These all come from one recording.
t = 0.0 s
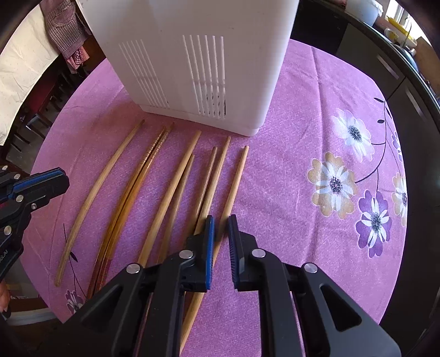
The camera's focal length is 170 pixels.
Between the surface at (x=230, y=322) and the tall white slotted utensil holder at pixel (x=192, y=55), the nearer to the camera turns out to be the tall white slotted utensil holder at pixel (x=192, y=55).
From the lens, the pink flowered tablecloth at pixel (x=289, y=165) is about 5.6 in away.
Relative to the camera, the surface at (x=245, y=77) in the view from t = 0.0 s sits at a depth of 3.3 in.
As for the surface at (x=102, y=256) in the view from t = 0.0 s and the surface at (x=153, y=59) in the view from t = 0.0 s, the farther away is the surface at (x=102, y=256) in the view from t = 0.0 s.
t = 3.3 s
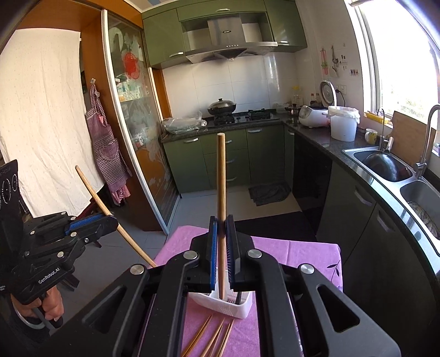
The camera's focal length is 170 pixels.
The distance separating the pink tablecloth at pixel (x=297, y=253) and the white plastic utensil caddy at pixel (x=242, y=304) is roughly 11.6 in.
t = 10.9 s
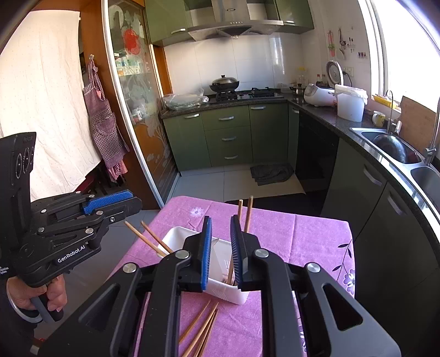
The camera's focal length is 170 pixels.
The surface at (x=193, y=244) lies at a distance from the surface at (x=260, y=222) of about 15.0 in.
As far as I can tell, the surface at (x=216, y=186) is 70.3 in from the camera.
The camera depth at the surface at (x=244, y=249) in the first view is 3.3 in.
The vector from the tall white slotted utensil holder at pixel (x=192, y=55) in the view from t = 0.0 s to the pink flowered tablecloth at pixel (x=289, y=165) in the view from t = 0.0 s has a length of 4.6 in.
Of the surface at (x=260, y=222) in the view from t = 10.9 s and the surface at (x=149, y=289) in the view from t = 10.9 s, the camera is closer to the surface at (x=149, y=289) in the view from t = 10.9 s.
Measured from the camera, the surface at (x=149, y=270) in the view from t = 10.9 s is 2.8 in away.
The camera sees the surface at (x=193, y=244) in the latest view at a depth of 3.7 in.
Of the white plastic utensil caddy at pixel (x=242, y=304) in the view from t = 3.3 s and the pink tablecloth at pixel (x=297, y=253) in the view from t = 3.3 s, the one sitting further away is the pink tablecloth.
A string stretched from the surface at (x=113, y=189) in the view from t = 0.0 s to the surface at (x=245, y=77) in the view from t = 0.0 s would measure 5.8 in.
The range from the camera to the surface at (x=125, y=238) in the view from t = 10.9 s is 53.2 in.
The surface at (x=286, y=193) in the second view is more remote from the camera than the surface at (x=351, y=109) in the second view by 38.1 in.
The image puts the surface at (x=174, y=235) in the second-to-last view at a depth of 23.8 in.
